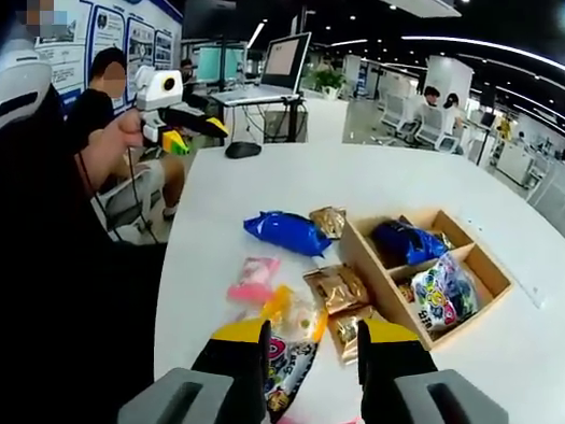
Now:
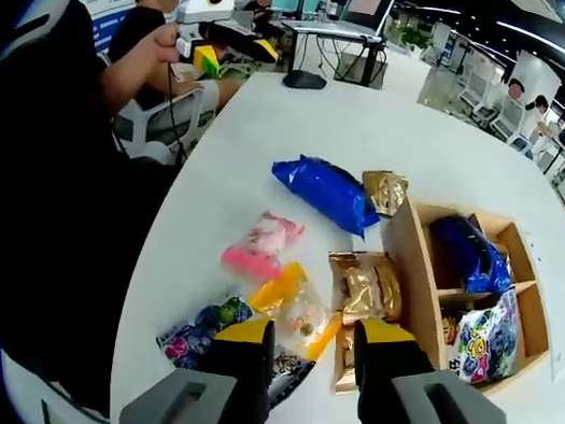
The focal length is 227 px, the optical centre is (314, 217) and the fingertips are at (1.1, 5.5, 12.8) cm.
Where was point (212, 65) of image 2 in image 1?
[180, 147]
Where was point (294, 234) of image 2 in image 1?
[274, 266]
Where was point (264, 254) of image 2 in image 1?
[257, 284]
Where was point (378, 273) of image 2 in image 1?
[342, 277]
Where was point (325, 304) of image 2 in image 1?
[312, 305]
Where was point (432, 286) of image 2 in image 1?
[383, 271]
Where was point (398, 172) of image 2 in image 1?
[336, 205]
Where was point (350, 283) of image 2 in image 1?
[324, 288]
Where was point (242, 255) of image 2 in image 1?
[242, 289]
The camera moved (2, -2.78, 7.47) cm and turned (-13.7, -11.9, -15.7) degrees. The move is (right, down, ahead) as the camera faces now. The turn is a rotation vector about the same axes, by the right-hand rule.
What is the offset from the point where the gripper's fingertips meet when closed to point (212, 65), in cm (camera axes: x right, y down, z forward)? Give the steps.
Match in image 1: (180, 147)
Lens distortion: too large to triangulate
Estimated depth ≈ 18.4 cm
Right of the camera ≈ -10.9 cm
Down from the camera ≈ -16.3 cm
Offset = (right, down, depth) − fingertips = (-10.9, -16.3, 18.4) − (1.1, 5.5, 12.8) = (-12.0, -21.8, 5.6) cm
If I closed now, would that point be between the fingertips? no
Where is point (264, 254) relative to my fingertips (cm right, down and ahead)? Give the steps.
Match in image 1: (257, 284)
Lens distortion: small
Corrected for the turn = (257, 284) rotated by (13.7, 11.9, 15.7) degrees = (298, 217)
Shift in y = 217 − 254 = -37 px
Pixels from centre = 217 − 217 = 0 px
Depth = (focal length × move down − pixels from centre × move ahead) / shift = (227 × (-2.78) − 0 × 7.47) / (-37) = (-631.06 − 0) / (-37) = -631.06 / (-37) = 17.1 cm
Right of the camera ≈ -3.9 cm
Down from the camera ≈ 2.9 cm
Offset = (right, down, depth) − fingertips = (-3.9, 2.9, 17.1) − (1.1, 5.5, 12.8) = (-5.0, -2.6, 4.3) cm
If I closed now, would that point be between the fingertips? no
